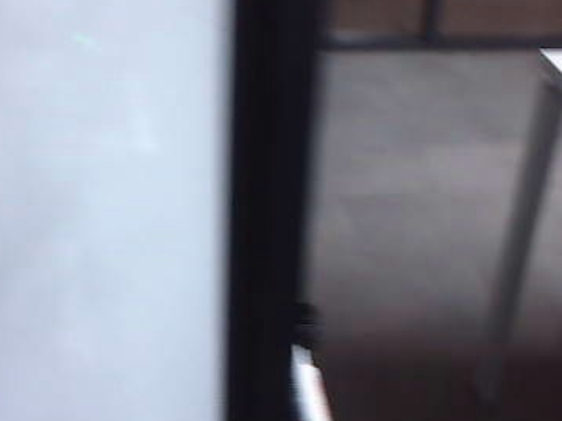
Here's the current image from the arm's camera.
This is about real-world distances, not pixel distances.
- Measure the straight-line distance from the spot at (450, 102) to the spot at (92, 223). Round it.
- Best guess: 8 feet.
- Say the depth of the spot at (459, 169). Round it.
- Maybe 8 feet.
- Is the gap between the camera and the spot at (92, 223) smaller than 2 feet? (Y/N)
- Y
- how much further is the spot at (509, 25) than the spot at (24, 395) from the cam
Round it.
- 9 feet, approximately.
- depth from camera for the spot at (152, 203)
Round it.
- Approximately 1 foot.
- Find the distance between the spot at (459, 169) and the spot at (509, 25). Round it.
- Somewhere around 4 feet.
